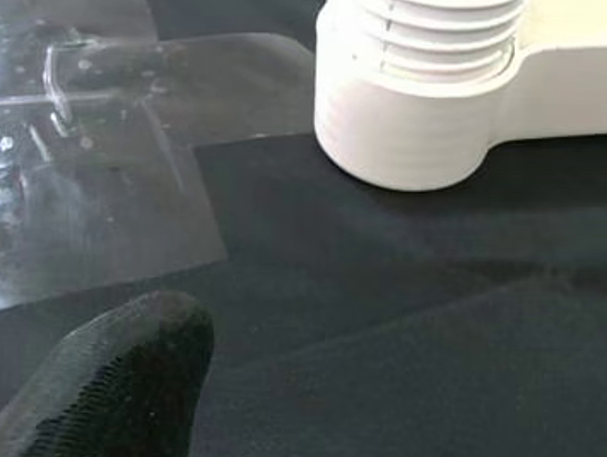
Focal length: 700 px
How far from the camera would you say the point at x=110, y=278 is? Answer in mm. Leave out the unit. 172
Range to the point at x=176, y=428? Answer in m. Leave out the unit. 0.087
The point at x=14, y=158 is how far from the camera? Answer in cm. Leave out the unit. 19.8
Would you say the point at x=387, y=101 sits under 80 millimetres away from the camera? no
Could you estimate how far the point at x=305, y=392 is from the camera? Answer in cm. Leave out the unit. 15.4
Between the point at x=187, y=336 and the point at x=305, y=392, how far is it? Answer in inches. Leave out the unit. 2.7
